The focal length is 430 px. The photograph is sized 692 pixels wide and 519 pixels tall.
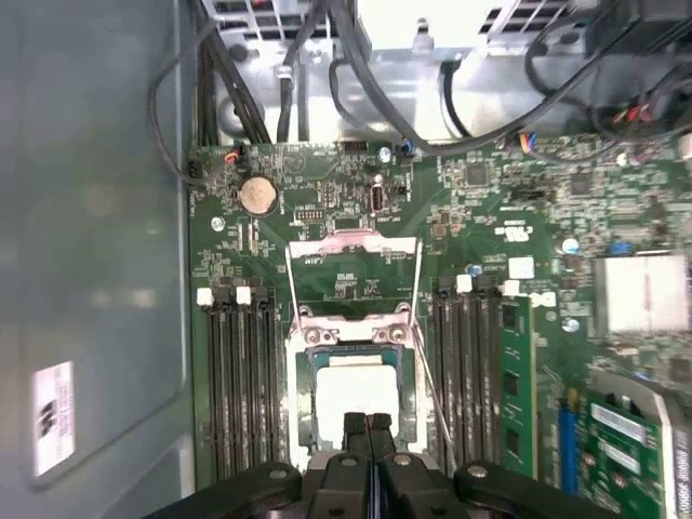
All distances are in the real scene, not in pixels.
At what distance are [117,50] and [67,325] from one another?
4.45 inches

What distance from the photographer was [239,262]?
0.786 feet

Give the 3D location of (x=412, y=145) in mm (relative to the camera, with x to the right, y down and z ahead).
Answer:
(36, -62, 222)

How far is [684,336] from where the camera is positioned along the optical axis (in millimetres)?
237

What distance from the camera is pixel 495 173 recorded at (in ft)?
0.790

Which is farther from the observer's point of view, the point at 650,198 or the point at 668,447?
the point at 650,198

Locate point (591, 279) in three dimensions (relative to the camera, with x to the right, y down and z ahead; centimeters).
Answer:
(13.9, 0.8, 23.9)

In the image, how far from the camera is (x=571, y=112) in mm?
252

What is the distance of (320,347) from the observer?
9.20 inches

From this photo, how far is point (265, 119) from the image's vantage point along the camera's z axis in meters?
0.259

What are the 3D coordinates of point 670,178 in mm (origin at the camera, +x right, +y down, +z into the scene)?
(185, -48, 240)

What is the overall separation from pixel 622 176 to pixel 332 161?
0.538ft

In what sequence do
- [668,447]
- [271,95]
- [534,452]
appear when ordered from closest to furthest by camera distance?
[668,447] → [534,452] → [271,95]

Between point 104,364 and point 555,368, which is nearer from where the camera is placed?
point 104,364

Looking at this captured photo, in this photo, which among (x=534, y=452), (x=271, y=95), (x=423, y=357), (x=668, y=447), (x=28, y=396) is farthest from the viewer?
(x=271, y=95)

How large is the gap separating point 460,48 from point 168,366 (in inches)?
7.65

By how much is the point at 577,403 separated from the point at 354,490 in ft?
0.580

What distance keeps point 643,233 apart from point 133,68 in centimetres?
27.5

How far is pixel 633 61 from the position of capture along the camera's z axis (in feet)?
0.803

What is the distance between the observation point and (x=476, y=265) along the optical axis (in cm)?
23.8

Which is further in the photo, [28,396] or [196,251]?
[196,251]

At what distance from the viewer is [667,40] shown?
18.3 cm

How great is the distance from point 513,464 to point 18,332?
0.725 ft
